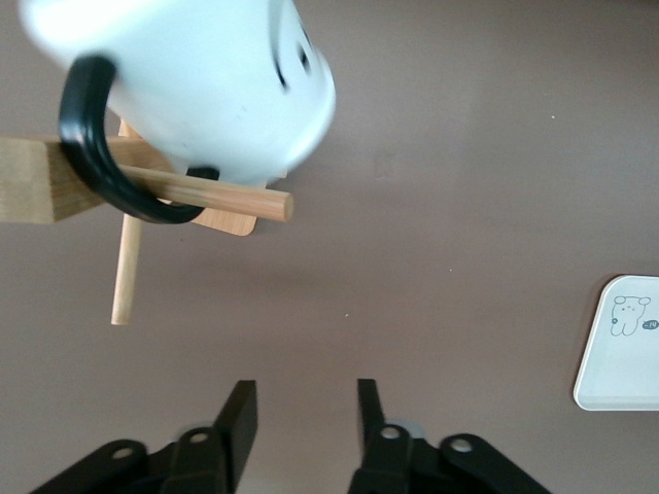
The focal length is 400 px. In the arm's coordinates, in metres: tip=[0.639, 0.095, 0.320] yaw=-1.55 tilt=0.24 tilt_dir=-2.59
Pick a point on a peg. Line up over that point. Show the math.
Peg: at (233, 198)
Where the gripper would land: (290, 226)
Gap right in the image: about -0.023 m
Gap up in the image: about 0.086 m
Image right, in the arm's axes = (cos(yaw), sin(yaw)) = (cos(-1.55), sin(-1.55)) = (0.021, -1.000)
Image up, in the arm's axes = (-sin(yaw), cos(yaw)) = (1.000, 0.021)
Move = gap right * image right + gap up * image up = -0.023 * (0.021, -1.000) + 0.086 * (1.000, 0.021) = (0.086, 0.025) m
Target = tip + move = (0.639, 0.095) + (0.086, 0.025) = (0.725, 0.120) m
Length of the move = sqrt(0.086^2 + 0.025^2) = 0.090 m
Lined up already (within 0.02 m)? 0.090 >= 0.02, so no
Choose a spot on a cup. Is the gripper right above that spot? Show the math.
Cup: at (221, 87)
Where the gripper would land: (290, 226)
Gap right in the image: about -0.024 m
Gap up in the image: about 0.122 m
Image right, in the arm's axes = (cos(yaw), sin(yaw)) = (cos(-1.55), sin(-1.55)) = (0.021, -1.000)
Image up, in the arm's axes = (-sin(yaw), cos(yaw)) = (1.000, 0.021)
Move = gap right * image right + gap up * image up = -0.024 * (0.021, -1.000) + 0.122 * (1.000, 0.021) = (0.121, 0.027) m
Target = tip + move = (0.639, 0.095) + (0.121, 0.027) = (0.760, 0.122) m
Length of the move = sqrt(0.121^2 + 0.027^2) = 0.124 m
Lined up (within 0.02 m)? 0.124 >= 0.02, so no
